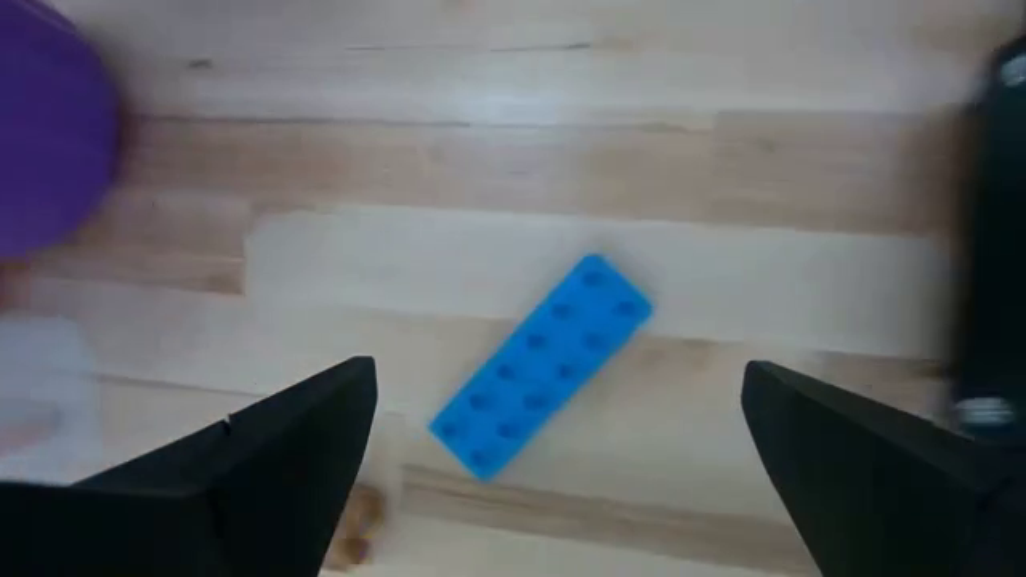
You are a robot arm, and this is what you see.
Measure the width of the blue brick at [593, 311] from the image.
[1] 3 cm
[2] 2 cm
[1] 3 cm
What size is the blue brick at [593, 311] along its longest edge?
[1] 10 cm
[2] 17 cm
[1] 10 cm
